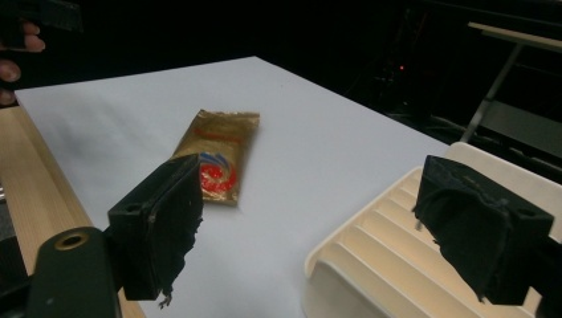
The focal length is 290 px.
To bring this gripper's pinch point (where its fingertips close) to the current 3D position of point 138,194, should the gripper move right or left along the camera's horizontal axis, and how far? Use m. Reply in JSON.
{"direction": "left", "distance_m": 0.045}

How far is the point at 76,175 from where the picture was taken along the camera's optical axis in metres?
0.323

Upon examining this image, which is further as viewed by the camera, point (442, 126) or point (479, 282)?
point (442, 126)

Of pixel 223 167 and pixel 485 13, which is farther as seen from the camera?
pixel 485 13

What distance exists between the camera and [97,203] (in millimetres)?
295

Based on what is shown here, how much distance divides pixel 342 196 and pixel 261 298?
0.530 feet

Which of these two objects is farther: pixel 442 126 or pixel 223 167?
pixel 442 126

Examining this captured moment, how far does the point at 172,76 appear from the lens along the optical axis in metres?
0.587

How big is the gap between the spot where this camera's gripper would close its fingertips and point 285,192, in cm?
23.3

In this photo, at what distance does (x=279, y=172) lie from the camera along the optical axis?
14.61 inches

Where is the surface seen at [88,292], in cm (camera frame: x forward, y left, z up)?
(5.0, 3.4, -2.3)

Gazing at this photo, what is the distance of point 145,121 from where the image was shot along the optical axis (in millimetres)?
434

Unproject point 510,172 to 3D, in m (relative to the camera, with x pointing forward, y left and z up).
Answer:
(0.278, -0.225, -0.014)

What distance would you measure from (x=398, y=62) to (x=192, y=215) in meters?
1.987

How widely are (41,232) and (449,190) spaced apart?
337mm

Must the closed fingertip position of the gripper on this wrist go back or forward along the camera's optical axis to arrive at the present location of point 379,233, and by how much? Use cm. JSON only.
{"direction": "forward", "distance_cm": 12.9}

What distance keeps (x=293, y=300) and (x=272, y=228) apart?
76 millimetres

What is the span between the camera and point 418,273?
0.195 meters

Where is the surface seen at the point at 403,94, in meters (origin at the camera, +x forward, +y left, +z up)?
(2.029, -0.869, 0.452)

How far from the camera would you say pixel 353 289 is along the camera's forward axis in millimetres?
157

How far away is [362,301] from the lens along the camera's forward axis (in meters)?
0.155

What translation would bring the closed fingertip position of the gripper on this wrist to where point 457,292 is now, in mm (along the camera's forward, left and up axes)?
(88, -116, -87)

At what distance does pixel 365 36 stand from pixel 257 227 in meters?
1.435

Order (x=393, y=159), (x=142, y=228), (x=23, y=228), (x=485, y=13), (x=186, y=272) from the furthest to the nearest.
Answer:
(x=485, y=13)
(x=393, y=159)
(x=23, y=228)
(x=186, y=272)
(x=142, y=228)

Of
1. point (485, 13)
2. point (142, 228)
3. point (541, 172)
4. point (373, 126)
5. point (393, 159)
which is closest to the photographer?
point (142, 228)

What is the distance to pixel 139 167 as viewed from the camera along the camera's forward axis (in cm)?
34.8
